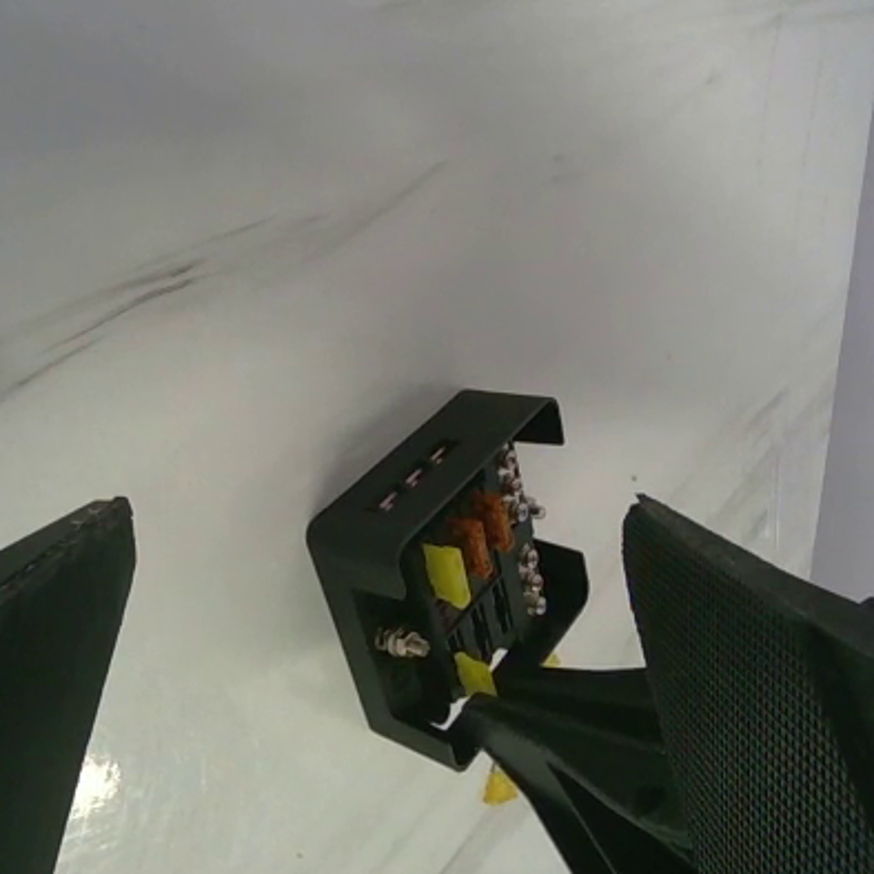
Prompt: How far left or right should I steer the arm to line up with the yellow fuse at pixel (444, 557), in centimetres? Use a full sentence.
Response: For the fingers to line up with the yellow fuse at pixel (444, 557), the hand should shift 2.4 cm right.

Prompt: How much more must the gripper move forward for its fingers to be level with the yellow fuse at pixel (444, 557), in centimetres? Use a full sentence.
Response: Only counting the approach direction, the yellow fuse at pixel (444, 557) is forward of the fingertip plane by 3.9 cm.

